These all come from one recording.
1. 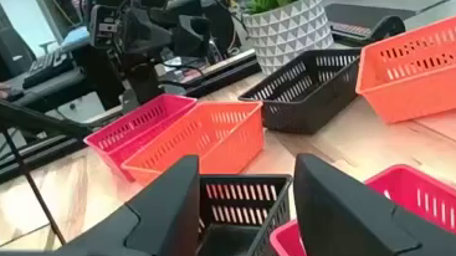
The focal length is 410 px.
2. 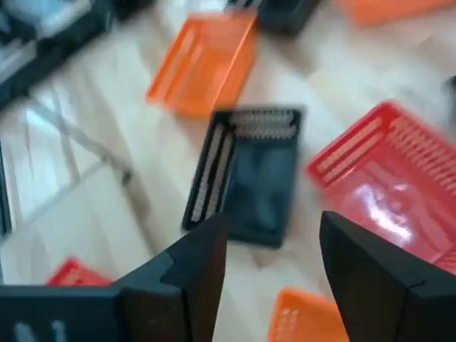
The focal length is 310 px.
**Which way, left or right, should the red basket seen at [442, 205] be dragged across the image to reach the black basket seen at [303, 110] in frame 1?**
left

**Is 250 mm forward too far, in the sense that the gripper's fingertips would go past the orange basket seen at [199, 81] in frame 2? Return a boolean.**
false

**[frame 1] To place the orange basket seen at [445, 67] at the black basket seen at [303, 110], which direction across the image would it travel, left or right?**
left

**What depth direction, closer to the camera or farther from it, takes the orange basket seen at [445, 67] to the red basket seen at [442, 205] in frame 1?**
closer

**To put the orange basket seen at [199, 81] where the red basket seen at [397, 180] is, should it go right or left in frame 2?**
right

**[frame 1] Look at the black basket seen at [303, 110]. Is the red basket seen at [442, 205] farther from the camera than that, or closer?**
closer

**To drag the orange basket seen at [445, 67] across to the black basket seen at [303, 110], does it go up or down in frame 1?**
down

